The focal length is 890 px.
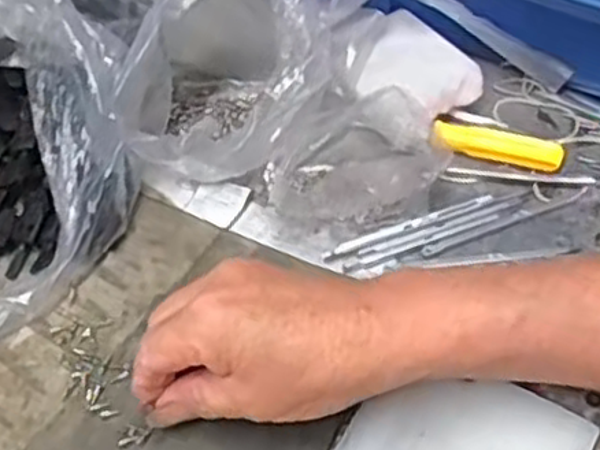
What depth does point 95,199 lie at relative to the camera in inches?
16.67

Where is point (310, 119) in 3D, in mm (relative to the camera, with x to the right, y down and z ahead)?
(5, -53, 442)

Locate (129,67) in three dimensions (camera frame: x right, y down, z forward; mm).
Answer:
(-83, -77, 439)

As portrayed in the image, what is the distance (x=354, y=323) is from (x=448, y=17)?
219 millimetres

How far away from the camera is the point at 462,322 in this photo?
1.088 feet

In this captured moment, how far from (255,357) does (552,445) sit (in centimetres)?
12.9

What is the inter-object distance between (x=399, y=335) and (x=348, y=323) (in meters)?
0.02

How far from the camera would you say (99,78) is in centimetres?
43.2

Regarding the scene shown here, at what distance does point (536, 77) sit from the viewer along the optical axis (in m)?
0.49

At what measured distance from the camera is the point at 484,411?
371 mm

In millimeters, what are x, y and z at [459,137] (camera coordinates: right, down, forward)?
(86, -47, 472)

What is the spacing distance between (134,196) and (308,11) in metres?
0.13

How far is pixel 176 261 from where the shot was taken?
1.448 feet

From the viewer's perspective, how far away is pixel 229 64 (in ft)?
1.83

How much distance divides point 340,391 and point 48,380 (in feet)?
0.48

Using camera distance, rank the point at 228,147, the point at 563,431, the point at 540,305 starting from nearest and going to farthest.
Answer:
1. the point at 540,305
2. the point at 563,431
3. the point at 228,147

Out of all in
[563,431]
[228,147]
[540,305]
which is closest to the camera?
[540,305]

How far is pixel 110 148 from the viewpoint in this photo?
438mm

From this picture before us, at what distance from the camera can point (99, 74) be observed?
434 millimetres

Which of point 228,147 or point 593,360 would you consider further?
point 228,147

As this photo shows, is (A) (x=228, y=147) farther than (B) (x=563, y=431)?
Yes

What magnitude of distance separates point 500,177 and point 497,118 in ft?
0.15

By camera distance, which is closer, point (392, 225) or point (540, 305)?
point (540, 305)
